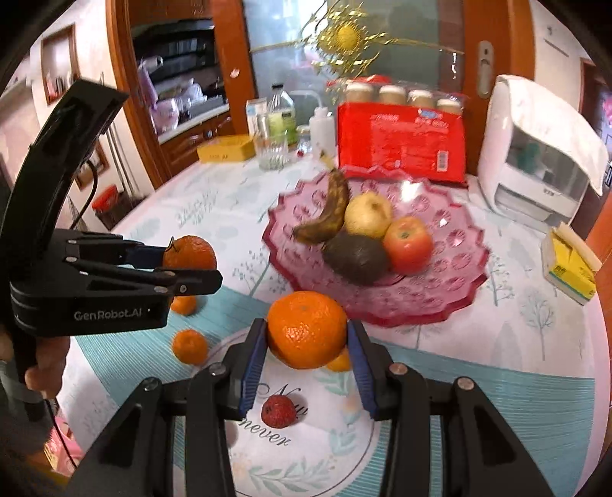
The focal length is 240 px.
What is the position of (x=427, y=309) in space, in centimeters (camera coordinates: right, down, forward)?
(11.3, 4.3, 19.6)

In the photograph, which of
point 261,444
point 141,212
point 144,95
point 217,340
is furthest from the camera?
point 144,95

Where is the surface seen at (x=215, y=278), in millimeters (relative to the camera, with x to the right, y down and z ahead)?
(-64, 11, 156)

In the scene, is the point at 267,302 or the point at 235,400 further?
the point at 267,302

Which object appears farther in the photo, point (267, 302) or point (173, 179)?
point (173, 179)

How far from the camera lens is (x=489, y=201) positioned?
1.202ft

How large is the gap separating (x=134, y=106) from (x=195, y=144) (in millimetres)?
588

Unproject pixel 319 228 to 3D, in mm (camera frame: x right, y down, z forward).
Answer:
(16, -42, 286)

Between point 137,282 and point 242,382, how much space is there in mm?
76

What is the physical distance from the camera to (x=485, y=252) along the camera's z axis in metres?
0.214

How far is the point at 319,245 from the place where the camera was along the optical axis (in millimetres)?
310

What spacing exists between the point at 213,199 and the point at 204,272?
1.220ft

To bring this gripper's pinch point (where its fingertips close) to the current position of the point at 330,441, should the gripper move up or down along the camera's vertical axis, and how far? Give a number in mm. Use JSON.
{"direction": "down", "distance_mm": 130}

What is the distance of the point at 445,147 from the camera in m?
0.375

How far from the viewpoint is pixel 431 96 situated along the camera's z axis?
345 millimetres

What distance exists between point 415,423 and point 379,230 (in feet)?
0.858

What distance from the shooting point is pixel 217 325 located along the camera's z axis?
26.5 cm

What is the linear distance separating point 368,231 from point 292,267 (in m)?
0.113

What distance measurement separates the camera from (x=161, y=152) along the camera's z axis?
105.6cm

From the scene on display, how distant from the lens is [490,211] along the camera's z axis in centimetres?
36.9

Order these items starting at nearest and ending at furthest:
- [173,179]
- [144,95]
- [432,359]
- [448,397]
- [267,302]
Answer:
[448,397], [432,359], [267,302], [173,179], [144,95]

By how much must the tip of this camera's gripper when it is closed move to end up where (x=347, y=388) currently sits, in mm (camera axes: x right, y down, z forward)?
(39, 89, 77)

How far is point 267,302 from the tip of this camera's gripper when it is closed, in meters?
0.162

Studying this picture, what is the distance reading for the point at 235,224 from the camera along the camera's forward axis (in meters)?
0.394

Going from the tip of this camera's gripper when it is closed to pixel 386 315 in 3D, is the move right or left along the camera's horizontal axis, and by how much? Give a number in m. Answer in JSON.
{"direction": "right", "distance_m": 0.066}

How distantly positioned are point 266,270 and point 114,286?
0.242 metres

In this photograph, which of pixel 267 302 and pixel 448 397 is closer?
pixel 448 397
